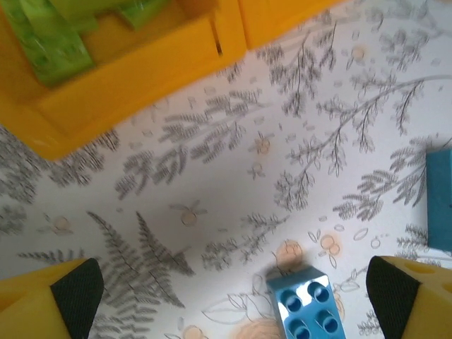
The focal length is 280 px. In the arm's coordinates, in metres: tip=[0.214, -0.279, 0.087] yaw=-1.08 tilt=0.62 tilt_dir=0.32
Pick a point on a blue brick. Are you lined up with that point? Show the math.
Blue brick: pixel (304, 314)
Where the gripper would land if lowered straight down: (218, 246)
Offset right in the image ≈ 0.045 m
Offset up in the image ≈ -0.035 m
Image right, in the arm's axes = (cos(yaw), sin(yaw)) = (cos(-1.08), sin(-1.08)) = (0.471, -0.882)
Image up, in the arm's axes = (-sin(yaw), cos(yaw)) = (0.882, 0.471)
Move = offset right × image right + offset up × image up = 0.045 × (0.471, -0.882) + (-0.035) × (0.882, 0.471) = (-0.010, -0.056) m
New position = tip + move = (0.214, -0.279) + (-0.010, -0.056) = (0.204, -0.335) m
Length of the move = √((-0.010)² + (-0.056)²) = 0.057 m
Lined up (within 0.02 m)? 0.057 ≥ 0.02, so no
